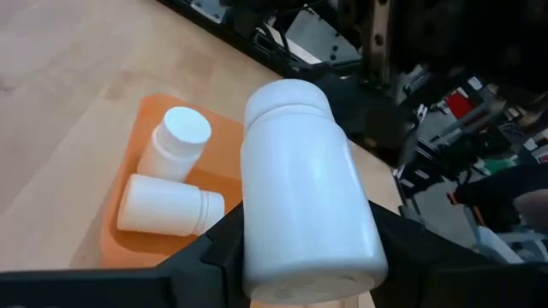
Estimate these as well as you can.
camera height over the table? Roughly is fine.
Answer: The camera is 22 cm above the table.
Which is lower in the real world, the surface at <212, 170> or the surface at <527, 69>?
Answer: The one that's lower is the surface at <212, 170>.
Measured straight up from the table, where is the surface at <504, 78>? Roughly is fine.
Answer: Relative to the table, the height of the surface at <504, 78> is 22 cm.
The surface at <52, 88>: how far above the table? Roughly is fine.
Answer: Relative to the table, the height of the surface at <52, 88> is 0 cm.
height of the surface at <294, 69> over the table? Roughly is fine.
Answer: Relative to the table, the height of the surface at <294, 69> is 2 cm.
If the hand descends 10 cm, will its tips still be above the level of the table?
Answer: Yep
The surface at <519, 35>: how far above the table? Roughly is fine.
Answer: The surface at <519, 35> is 23 cm above the table.
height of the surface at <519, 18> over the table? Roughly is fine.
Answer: Measured up from the table, the surface at <519, 18> is at 24 cm.
